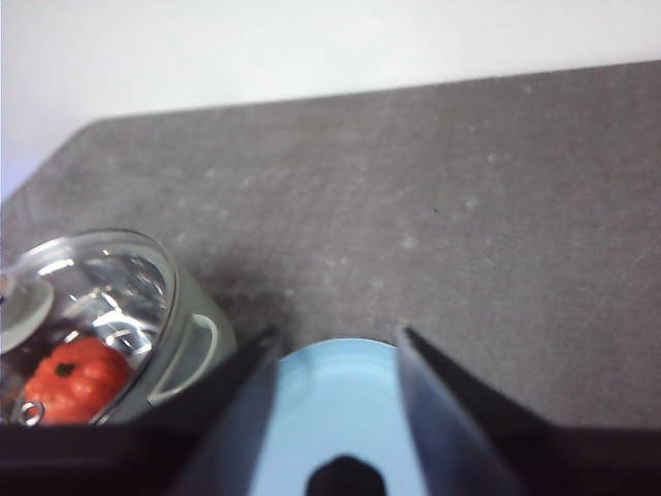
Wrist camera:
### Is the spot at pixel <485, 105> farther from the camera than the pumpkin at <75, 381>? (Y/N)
Y

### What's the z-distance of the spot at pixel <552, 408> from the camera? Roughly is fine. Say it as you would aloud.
thirty-six centimetres

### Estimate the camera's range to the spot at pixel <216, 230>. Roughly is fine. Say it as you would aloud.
sixty-three centimetres

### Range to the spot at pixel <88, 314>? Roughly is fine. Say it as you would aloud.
forty-six centimetres

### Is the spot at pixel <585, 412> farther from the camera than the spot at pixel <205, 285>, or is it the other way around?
the spot at pixel <205, 285>

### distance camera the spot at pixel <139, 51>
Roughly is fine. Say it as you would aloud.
eighty-four centimetres

